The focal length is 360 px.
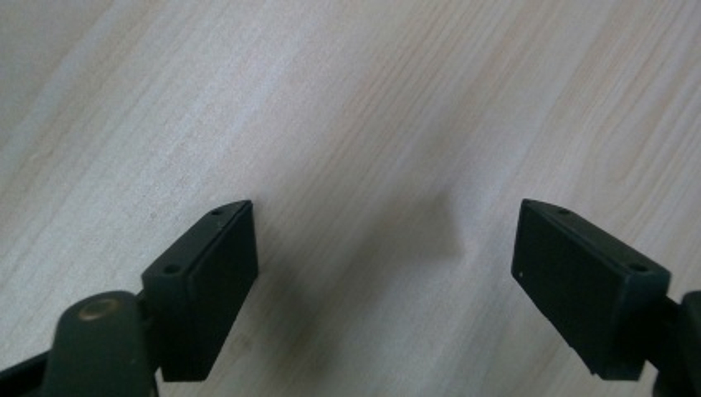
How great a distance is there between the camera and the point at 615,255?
6.8cm

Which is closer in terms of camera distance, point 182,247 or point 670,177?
point 182,247

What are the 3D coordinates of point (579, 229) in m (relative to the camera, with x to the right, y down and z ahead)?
(0.050, 0.007, 0.078)

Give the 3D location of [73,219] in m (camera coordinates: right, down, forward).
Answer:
(-0.073, 0.005, 0.093)

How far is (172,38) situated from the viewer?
9.8 centimetres

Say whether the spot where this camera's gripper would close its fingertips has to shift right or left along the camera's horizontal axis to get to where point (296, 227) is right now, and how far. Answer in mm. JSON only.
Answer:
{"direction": "left", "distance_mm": 25}

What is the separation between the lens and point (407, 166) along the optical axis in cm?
11.2

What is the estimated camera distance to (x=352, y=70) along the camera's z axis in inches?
4.27

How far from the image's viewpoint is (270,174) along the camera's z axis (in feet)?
0.340

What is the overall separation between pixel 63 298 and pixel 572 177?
0.525 feet

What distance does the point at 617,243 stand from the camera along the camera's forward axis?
2.86 inches

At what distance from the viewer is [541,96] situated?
0.123 metres

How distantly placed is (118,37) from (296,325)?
9.3 centimetres

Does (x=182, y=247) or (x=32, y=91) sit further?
(x=32, y=91)

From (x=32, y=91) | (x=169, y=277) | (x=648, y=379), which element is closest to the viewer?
(x=169, y=277)

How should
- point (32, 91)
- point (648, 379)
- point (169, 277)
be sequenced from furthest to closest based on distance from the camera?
point (648, 379), point (32, 91), point (169, 277)

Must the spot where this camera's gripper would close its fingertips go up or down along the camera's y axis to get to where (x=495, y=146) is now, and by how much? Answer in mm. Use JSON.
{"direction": "up", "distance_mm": 25}

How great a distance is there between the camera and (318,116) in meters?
0.106

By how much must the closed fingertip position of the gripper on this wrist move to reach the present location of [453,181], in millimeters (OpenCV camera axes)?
(24, -13, 2)

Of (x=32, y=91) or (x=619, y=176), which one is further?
(x=619, y=176)

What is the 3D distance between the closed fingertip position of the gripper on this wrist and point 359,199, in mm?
11

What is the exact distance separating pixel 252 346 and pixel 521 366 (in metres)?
0.090

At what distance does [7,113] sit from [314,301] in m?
0.094

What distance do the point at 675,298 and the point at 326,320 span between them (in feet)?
0.428

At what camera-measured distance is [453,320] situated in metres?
0.116

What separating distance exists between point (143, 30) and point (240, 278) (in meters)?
0.073

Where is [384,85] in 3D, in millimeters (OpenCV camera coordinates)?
(10, -35, 111)
